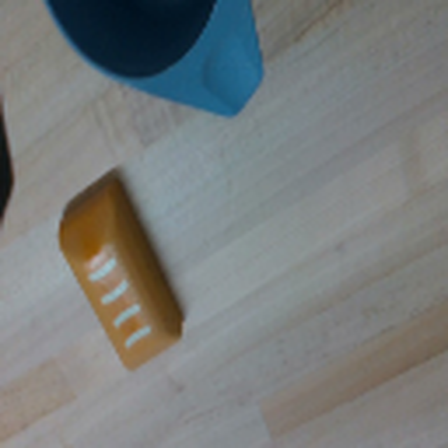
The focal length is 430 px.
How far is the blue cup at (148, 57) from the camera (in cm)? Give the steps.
Physical span ≈ 7.0 cm
Opposite edges: (85, 57), (260, 57)
Apparent span = 260 - 85 = 175 px
Depth = focal length * physical span / apparent span = 430 * 7.0 / 175 = 17.2 cm
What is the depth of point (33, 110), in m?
0.273
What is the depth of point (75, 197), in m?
0.292
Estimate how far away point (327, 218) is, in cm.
30.0
